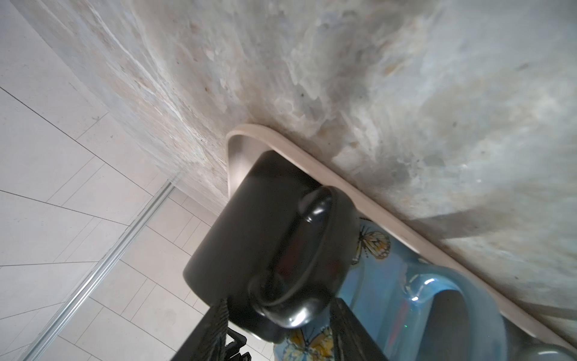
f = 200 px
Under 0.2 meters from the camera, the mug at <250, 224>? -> Yep.
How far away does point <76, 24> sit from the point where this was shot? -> That's 16.6 centimeters.
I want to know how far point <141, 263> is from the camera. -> It's roughly 72.5 centimeters from the lens.
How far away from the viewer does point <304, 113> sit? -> Roughly 10.6 centimeters from the viewpoint.
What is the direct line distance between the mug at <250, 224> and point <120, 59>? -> They're about 17.7 centimeters apart.
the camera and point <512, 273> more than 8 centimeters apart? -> Yep.
